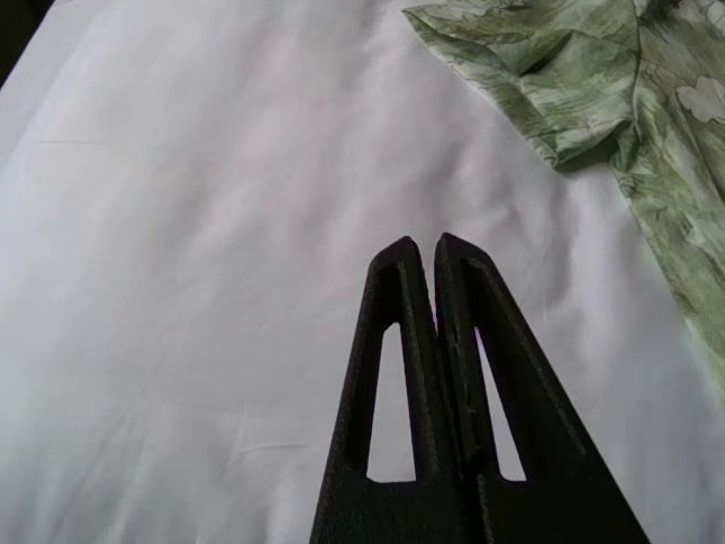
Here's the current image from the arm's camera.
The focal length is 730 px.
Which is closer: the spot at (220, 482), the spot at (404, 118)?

the spot at (220, 482)

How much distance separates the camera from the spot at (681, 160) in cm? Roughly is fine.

roughly 40 cm

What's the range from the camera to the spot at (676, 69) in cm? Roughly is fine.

roughly 47 cm

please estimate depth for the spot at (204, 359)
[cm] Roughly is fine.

roughly 31 cm

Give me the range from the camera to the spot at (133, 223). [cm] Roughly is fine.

roughly 35 cm

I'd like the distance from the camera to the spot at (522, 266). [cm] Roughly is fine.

roughly 37 cm

